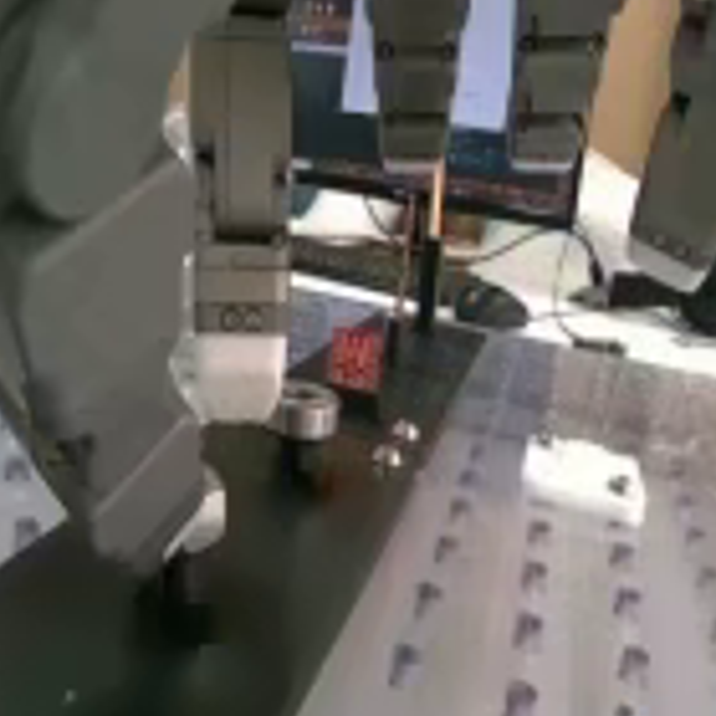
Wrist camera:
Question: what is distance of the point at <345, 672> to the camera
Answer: Its depth is about 5.6 inches.

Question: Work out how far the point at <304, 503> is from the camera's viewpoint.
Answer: Maybe 7.6 inches.

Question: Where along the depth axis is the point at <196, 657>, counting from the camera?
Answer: The depth is 5.2 inches.

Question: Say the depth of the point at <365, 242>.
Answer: Depth: 47.7 inches.

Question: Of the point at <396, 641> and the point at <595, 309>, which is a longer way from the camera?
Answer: The more distant is the point at <595, 309>.

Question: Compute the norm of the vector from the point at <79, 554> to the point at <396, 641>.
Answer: Just about 2.8 inches.

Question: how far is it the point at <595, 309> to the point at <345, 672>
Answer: It comes to 37.3 inches.

